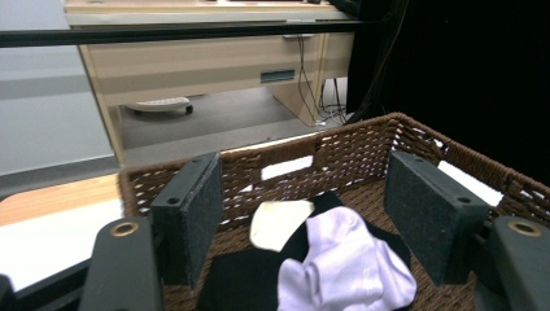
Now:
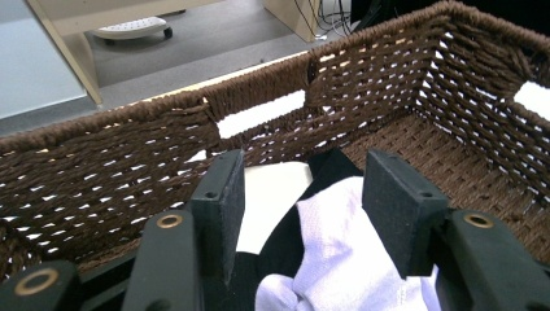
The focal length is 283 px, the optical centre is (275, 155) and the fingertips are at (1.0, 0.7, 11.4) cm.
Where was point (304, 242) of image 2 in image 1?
[309, 242]
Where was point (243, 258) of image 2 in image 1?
[271, 254]
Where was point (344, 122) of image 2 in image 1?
[336, 179]
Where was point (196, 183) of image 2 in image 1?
[243, 206]
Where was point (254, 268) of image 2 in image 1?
[277, 260]
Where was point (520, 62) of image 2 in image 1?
[436, 149]
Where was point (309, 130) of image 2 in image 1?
[313, 181]
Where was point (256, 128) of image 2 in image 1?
[282, 176]
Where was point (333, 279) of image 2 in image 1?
[327, 257]
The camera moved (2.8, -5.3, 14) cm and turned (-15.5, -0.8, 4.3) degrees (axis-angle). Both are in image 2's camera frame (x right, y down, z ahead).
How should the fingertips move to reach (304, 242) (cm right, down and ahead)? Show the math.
In image 1: (309, 242)
Lens distortion: small
Corrected for the turn = (309, 242) rotated by (15.5, 0.8, -4.3) degrees = (315, 160)
Shift in y = 160 − 242 = -82 px
Pixels from centre = 160 − 155 = 5 px
Depth = (focal length × move down − pixels from centre × move ahead) ÷ shift = (283 × (-5.3) − 5 × 14) ÷ (-82) = (-1499.9 − 70) ÷ (-82) = -1569.9 ÷ (-82) = 19.1 cm
Right of the camera = (x − centre x) × depth ÷ focal length = (304 − 275) × 19.1 ÷ 283 = 2.0 cm
Down from the camera = (y − centre y) × depth ÷ focal length = (242 − 155) × 19.1 ÷ 283 = 5.9 cm
From the fingertips = (right, down, depth) − fingertips = (2.0, 5.9, 19.1) − (1.0, 0.7, 11.4) = (1.0, 5.2, 7.7) cm
Between the fingers? no
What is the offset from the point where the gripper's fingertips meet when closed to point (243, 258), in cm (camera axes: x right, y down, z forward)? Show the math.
In image 1: (271, 254)
Lens distortion: small
Corrected for the turn = (271, 254) rotated by (15.5, 0.8, -4.3) degrees = (279, 174)
Shift in y = 174 − 258 = -84 px
Pixels from centre = 174 − 155 = 19 px
Depth = (focal length × move down − pixels from centre × move ahead) ÷ shift = (283 × (-5.3) − 19 × 14) ÷ (-84) = (-1499.9 − 266) ÷ (-84) = -1765.9 ÷ (-84) = 21.0 cm
Right of the camera = (x − centre x) × depth ÷ focal length = (243 − 275) × 21.0 ÷ 283 = -2.4 cm
Down from the camera = (y − centre y) × depth ÷ focal length = (258 − 155) × 21.0 ÷ 283 = 7.6 cm
From the fingertips = (right, down, depth) − fingertips = (-2.4, 7.6, 21.0) − (1.0, 0.7, 11.4) = (-3.4, 6.9, 9.6) cm
Between the fingers? no
